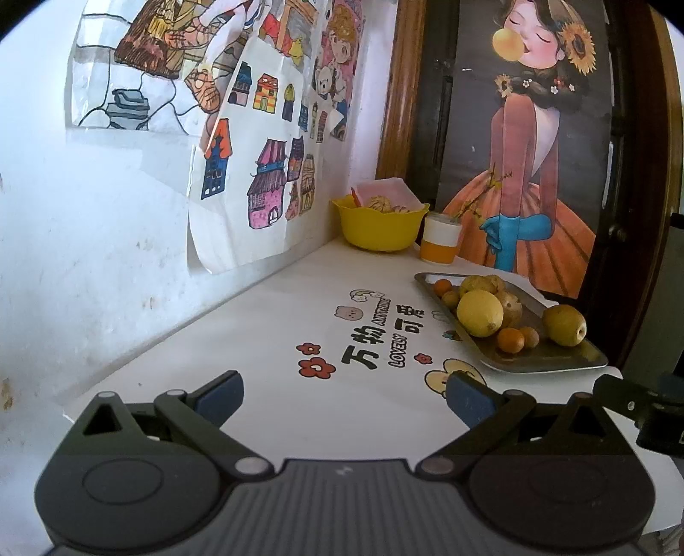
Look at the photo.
Input: Tell me how far it is between the tray @ (551, 364) and pixel (245, 162).
Output: ~401 millimetres
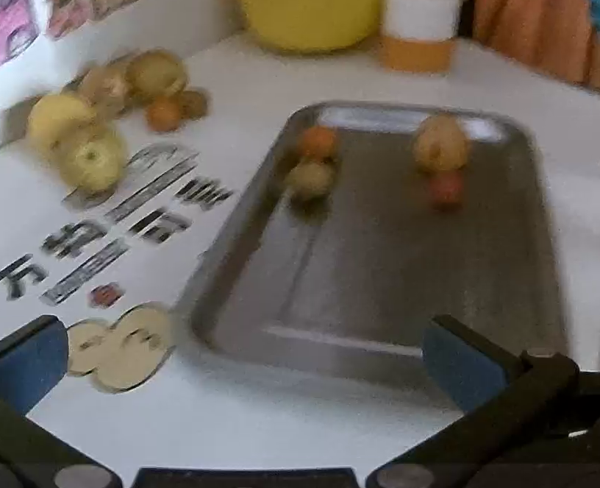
Input: Tell me how far it is between the brownish fruit @ (311, 180) and the white-and-orange cup @ (420, 31).
Output: ~256 millimetres
